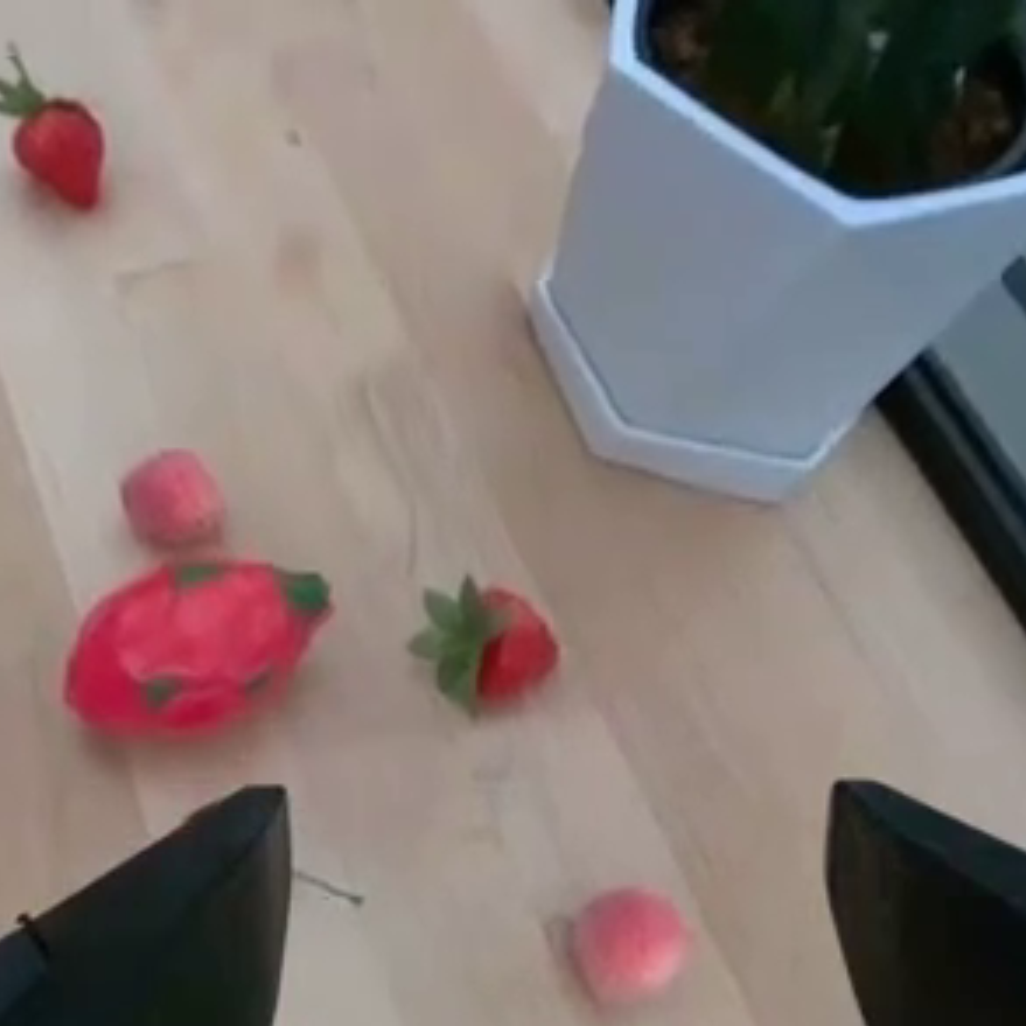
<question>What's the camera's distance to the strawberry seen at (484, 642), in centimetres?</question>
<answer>About 33.3 centimetres.</answer>
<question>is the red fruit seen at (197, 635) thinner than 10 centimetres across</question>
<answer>Yes.</answer>
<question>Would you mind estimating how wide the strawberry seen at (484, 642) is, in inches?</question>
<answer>About 1.4 inches.</answer>
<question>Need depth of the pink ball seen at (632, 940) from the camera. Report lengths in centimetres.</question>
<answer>About 30.7 centimetres.</answer>
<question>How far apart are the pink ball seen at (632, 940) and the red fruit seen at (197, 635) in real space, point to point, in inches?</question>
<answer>About 5.6 inches.</answer>
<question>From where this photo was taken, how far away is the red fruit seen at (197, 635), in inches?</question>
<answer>About 12.0 inches.</answer>
